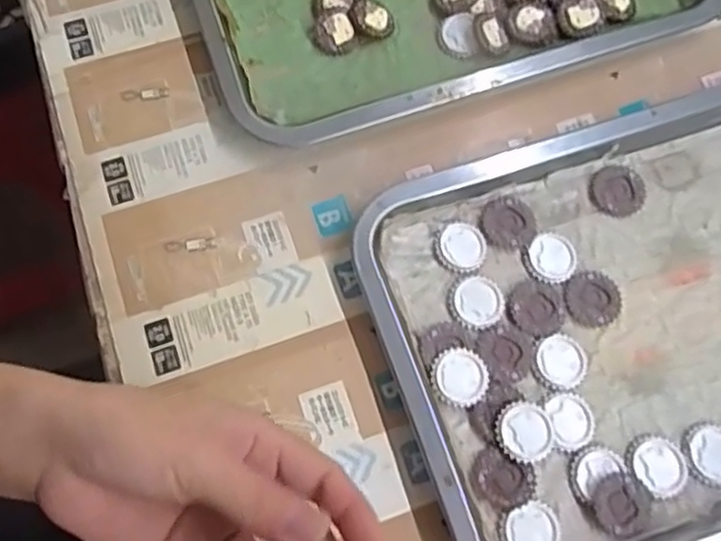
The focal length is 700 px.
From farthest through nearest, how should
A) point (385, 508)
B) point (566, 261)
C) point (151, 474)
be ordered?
point (566, 261) > point (385, 508) > point (151, 474)

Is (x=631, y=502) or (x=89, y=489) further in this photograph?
(x=631, y=502)

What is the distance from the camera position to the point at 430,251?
1.245 ft

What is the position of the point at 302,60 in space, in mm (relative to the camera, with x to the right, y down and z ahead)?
(-35, -125, 406)

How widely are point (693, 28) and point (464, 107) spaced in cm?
15.0

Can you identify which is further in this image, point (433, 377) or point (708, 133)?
point (708, 133)

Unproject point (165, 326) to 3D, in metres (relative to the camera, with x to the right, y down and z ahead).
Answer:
(-0.101, 0.028, 0.361)

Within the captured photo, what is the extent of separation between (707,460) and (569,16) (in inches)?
9.82

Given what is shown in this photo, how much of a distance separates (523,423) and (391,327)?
0.077 meters

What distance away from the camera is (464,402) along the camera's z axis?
1.163 ft

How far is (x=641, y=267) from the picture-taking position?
0.392 meters

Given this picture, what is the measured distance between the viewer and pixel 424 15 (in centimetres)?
42.1

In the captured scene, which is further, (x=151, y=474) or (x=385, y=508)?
(x=385, y=508)

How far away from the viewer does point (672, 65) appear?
42.9cm

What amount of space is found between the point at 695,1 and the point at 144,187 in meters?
0.344

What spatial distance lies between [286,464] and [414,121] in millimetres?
213

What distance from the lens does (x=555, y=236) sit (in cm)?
38.8

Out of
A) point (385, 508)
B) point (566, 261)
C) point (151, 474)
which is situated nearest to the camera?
point (151, 474)

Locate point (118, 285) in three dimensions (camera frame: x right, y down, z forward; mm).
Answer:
(-127, 8, 363)

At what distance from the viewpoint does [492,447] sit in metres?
0.356

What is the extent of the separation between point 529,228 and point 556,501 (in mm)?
135

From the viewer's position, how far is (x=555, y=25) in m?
0.415

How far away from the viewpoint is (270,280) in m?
0.372
